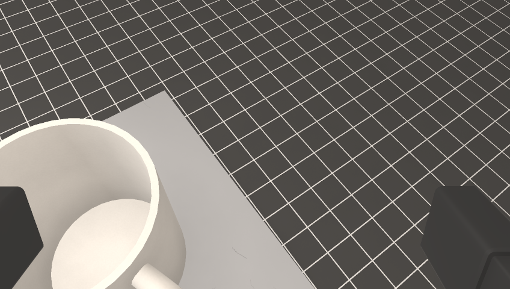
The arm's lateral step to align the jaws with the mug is 10 centimeters to the left.
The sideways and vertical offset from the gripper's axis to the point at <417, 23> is 16 centimeters to the right and 1 centimeter up.
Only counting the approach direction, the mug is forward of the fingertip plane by 11 centimeters.
